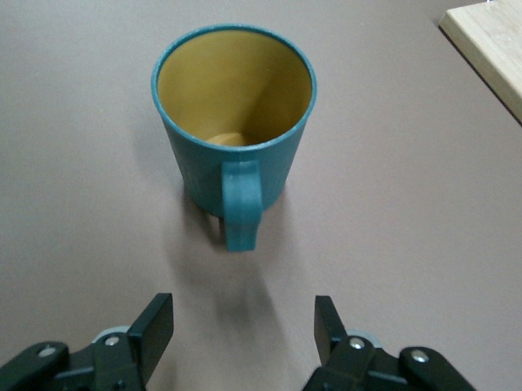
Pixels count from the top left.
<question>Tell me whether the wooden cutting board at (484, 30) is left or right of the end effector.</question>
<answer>I'd say right.</answer>
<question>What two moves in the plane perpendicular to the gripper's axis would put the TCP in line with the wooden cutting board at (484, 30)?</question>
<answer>To line the gripper up with the wooden cutting board at (484, 30) in its own frame, it should move 9.3 inches to the right and 8.7 inches up.</answer>
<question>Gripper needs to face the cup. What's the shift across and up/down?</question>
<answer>Just 0.4 inches to the left and 5.2 inches up.</answer>
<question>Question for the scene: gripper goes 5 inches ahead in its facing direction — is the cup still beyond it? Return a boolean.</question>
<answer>False</answer>
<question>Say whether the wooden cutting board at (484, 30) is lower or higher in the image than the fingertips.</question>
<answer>In the image, the wooden cutting board at (484, 30) appears higher than the fingertips.</answer>
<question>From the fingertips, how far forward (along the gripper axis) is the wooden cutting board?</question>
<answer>The wooden cutting board: 7.0 inches.</answer>
